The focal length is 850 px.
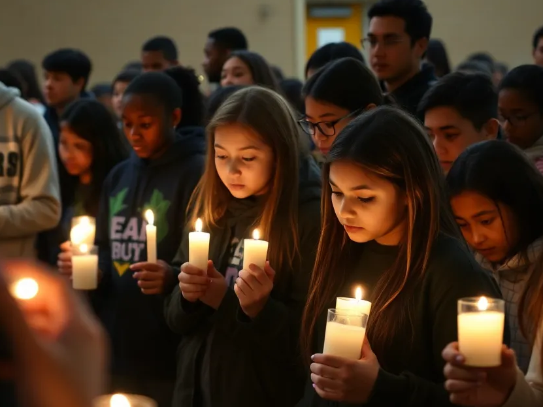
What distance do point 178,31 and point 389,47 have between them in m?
6.55

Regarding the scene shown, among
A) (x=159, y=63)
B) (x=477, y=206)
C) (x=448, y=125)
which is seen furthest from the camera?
(x=159, y=63)

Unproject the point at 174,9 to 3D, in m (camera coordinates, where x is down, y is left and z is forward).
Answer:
(-2.35, 1.17, 10.27)

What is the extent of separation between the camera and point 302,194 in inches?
107

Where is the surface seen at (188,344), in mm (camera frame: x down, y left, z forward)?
(456, 268, 2751)

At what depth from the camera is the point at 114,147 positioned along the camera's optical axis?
155 inches

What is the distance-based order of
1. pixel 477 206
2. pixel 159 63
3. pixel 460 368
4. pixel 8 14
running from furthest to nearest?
pixel 8 14 → pixel 159 63 → pixel 477 206 → pixel 460 368

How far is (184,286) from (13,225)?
120cm

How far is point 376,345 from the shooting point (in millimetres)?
2039

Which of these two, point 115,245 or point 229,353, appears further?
point 115,245

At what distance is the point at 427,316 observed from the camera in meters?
2.00

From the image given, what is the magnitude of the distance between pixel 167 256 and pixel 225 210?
0.54 metres

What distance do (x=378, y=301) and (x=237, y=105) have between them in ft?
3.00

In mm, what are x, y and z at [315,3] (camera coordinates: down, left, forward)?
(-2562, -569, 10898)

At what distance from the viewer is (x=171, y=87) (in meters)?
3.50

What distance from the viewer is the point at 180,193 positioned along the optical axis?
3.28m

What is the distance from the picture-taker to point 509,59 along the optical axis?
11389 millimetres

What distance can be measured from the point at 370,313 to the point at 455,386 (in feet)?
1.59

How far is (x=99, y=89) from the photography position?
7.09m

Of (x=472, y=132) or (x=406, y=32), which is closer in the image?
(x=472, y=132)

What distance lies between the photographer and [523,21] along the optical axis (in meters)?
11.3

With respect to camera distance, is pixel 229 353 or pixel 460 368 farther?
pixel 229 353

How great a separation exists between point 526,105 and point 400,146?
1.70 metres
